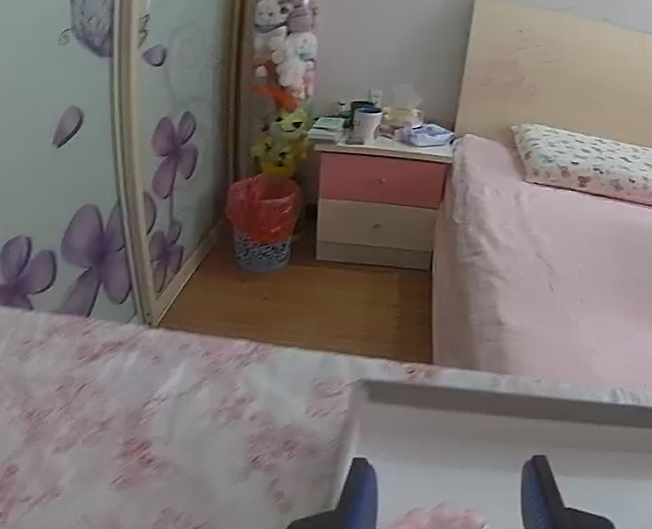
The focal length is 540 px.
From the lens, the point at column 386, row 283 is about 75.0in away.
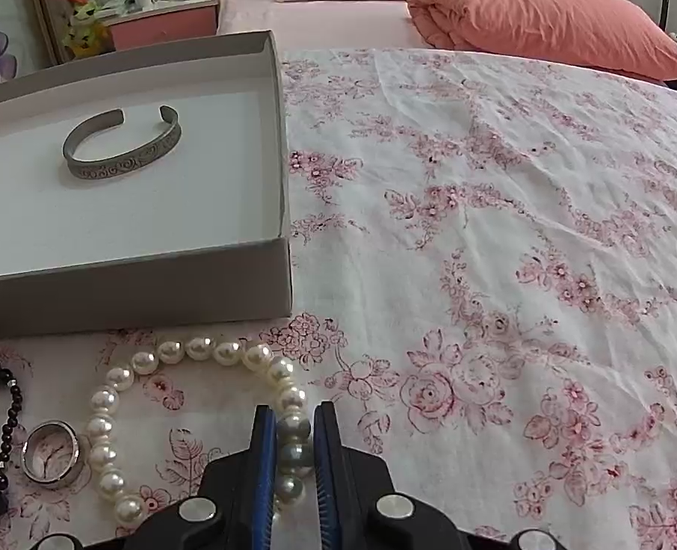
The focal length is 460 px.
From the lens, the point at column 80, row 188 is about 8.0in away.
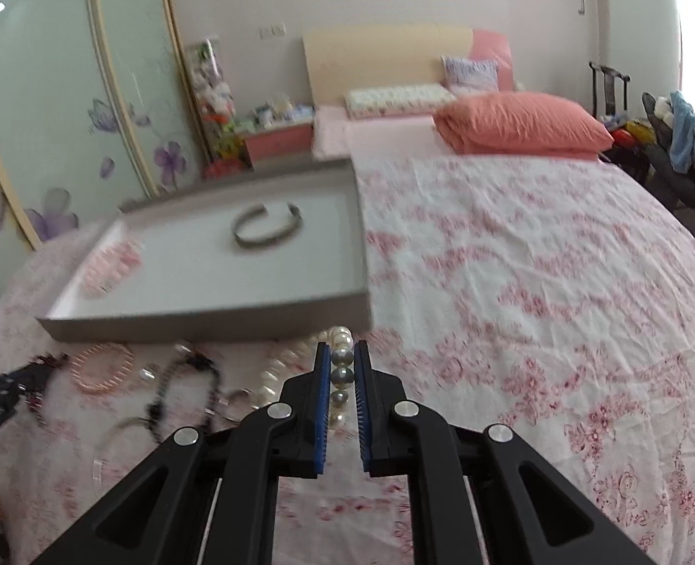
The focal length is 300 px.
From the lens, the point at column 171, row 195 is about 12.9in away.
